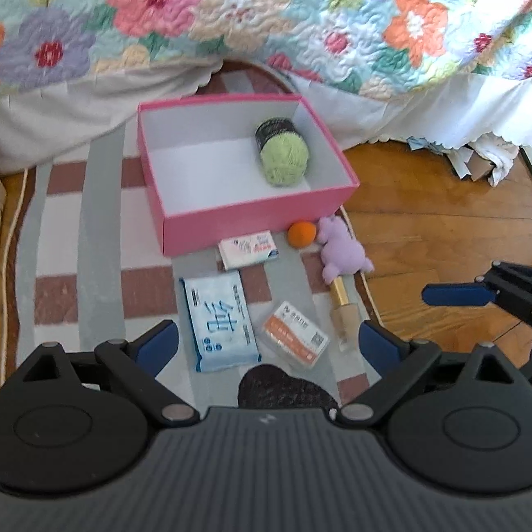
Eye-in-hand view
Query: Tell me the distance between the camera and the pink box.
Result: roughly 39.0 centimetres
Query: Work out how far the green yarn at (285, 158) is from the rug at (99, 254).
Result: roughly 31.3 centimetres
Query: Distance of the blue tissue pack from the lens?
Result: roughly 37.3 centimetres
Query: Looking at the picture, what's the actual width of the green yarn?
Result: roughly 8.3 centimetres
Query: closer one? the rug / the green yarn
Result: the rug
